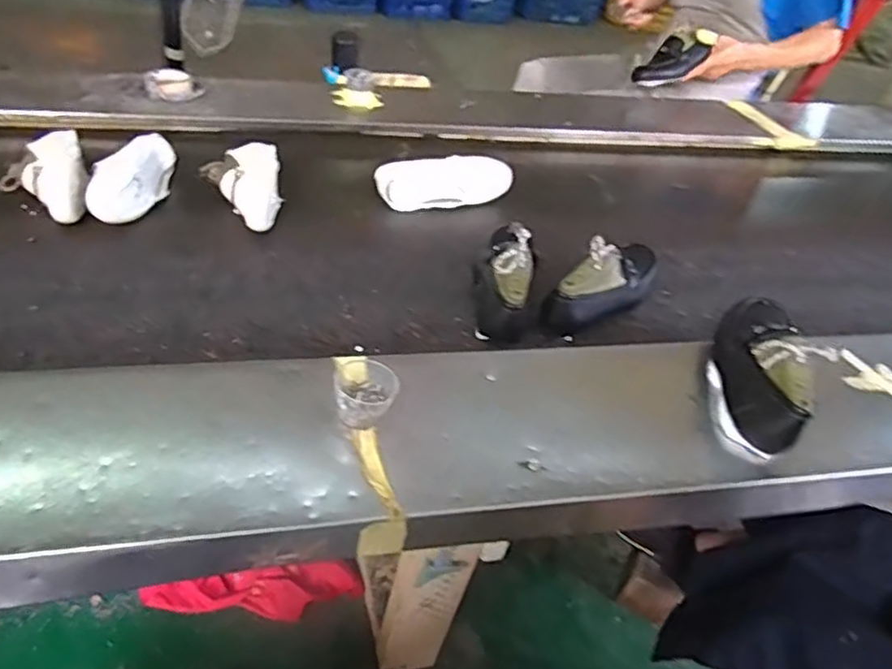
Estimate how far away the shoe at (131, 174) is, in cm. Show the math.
Opposite edges: (87, 210), (175, 153)
True size across the view ≈ 16.5 cm
Apparent size = sqrt((175 - 87)^2 + (210 - 153)^2) = 105 px
Focal length ≈ 640 px
Distance from the camera = focal length * true size / apparent size = 640 * 16.5 / 105 = 100.6 cm
